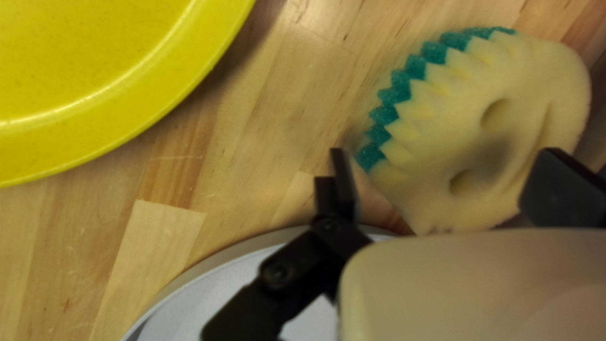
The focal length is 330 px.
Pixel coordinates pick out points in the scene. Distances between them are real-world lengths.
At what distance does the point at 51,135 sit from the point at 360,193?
0.149 meters

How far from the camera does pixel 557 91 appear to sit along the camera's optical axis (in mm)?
151

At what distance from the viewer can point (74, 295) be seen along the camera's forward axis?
179mm

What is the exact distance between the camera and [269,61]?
0.146 m

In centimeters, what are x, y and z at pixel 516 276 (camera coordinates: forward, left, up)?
(6.8, -4.4, -2.2)

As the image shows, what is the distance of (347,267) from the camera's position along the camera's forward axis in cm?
7.7

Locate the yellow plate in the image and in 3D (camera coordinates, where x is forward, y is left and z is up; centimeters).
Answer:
[157,83], at (12.3, 5.3, 3.1)

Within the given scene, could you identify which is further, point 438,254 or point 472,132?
point 472,132

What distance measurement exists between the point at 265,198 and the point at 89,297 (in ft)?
0.361

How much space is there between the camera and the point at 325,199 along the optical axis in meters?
0.123

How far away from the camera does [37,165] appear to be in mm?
119

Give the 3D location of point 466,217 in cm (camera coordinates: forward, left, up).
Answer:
(17.3, -8.5, -2.5)

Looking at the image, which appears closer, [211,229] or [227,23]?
[227,23]

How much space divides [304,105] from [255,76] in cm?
2.7

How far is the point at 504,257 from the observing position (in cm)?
7.3

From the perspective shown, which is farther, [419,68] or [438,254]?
[419,68]

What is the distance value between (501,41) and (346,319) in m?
0.133

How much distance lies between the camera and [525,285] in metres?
0.066

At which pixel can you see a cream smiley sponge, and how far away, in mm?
(498, 126), 153 mm
